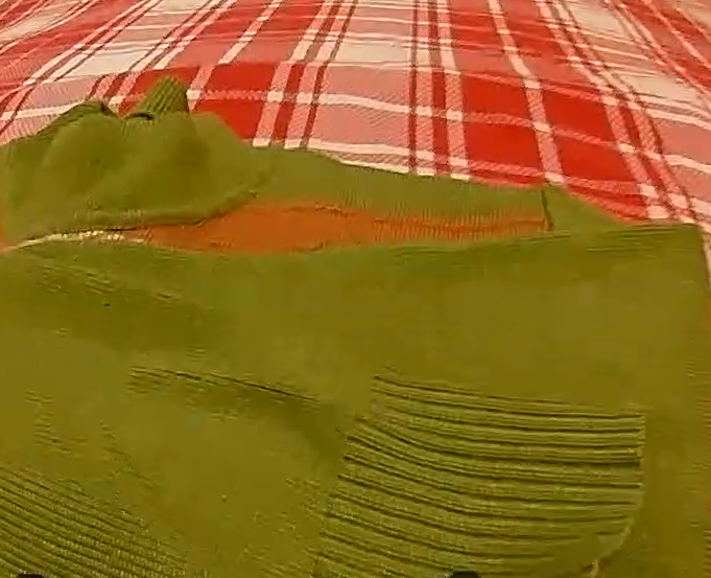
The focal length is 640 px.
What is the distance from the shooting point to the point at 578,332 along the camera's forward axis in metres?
0.16

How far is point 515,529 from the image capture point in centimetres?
10.9

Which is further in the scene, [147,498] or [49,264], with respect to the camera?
[49,264]

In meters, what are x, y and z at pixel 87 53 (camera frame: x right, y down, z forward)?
(-0.174, -0.170, 0.394)

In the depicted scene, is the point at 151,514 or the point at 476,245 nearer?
the point at 151,514

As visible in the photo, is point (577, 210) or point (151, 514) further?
point (577, 210)

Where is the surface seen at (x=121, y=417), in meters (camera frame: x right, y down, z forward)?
(-0.049, 0.026, 0.125)

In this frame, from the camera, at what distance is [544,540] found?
0.11 m

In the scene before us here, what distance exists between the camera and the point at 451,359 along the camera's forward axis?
0.488 ft

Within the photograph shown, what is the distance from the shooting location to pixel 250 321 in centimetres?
15.5

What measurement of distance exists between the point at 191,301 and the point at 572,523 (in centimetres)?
10.4

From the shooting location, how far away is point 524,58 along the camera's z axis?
0.37 m

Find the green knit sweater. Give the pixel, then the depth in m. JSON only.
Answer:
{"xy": [133, 405], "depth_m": 0.129}

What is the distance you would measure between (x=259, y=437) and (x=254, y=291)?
2.04 inches

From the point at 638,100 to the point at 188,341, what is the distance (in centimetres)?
29.3

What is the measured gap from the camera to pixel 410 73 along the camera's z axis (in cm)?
32.4

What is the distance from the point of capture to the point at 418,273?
0.582 ft

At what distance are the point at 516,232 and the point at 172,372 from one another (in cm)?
12.3
